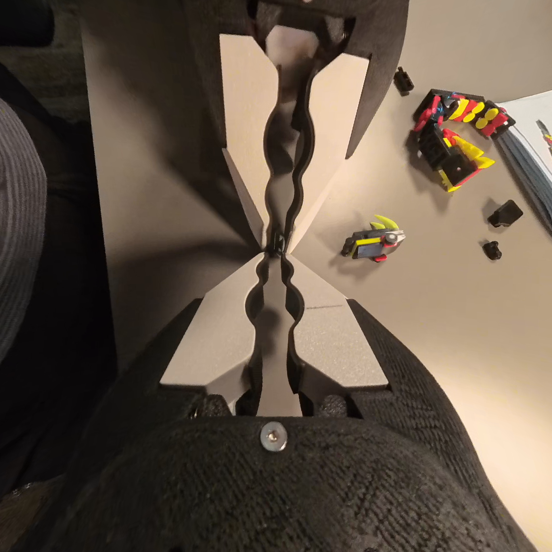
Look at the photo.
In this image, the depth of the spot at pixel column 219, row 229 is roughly 156mm.
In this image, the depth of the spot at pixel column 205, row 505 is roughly 41mm.
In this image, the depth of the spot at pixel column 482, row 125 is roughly 200mm.
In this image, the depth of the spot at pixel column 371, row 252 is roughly 151mm.
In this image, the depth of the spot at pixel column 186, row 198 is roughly 157mm.
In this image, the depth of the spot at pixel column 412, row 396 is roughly 61mm.
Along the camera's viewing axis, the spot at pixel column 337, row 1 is 90mm out.
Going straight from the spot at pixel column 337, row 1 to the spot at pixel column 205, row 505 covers 159mm.
